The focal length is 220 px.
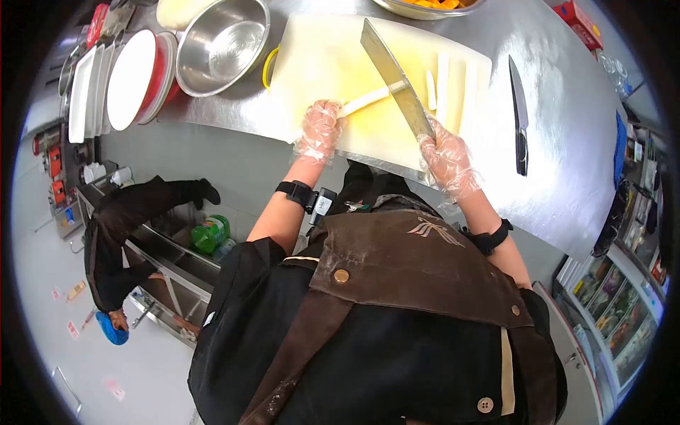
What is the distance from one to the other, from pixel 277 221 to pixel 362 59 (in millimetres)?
367

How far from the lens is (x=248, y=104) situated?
434mm

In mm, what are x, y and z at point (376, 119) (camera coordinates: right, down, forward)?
(68, -206, 410)

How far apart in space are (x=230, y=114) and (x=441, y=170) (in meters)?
0.497

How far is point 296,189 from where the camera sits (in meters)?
0.358

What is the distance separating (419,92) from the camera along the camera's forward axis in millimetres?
372

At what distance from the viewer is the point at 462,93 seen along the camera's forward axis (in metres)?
0.352

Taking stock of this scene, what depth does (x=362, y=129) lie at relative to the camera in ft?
1.415

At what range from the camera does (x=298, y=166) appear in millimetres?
378

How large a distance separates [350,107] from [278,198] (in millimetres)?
232

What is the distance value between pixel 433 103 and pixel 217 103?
52.0 centimetres

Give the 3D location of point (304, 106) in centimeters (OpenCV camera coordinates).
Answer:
(-8.5, -24.5, 41.9)

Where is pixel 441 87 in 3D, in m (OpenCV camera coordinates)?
(0.201, -0.273, 0.354)

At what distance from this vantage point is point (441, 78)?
1.136 feet

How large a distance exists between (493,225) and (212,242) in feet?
5.244

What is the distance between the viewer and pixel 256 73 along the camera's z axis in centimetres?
38.9

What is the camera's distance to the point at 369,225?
241mm

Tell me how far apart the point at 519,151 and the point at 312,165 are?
503 mm
